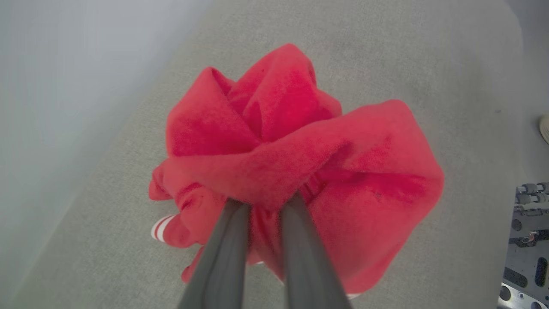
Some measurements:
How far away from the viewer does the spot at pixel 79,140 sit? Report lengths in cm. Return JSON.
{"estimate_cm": 37.4}
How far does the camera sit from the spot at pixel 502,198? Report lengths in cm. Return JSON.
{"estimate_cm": 25.4}
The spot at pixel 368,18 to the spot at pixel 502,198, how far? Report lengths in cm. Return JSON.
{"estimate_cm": 32.9}
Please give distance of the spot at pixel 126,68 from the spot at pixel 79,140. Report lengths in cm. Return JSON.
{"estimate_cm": 16.0}
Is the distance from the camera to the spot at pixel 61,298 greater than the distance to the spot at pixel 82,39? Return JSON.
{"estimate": false}
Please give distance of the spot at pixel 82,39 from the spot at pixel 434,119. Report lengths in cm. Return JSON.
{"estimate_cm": 52.3}
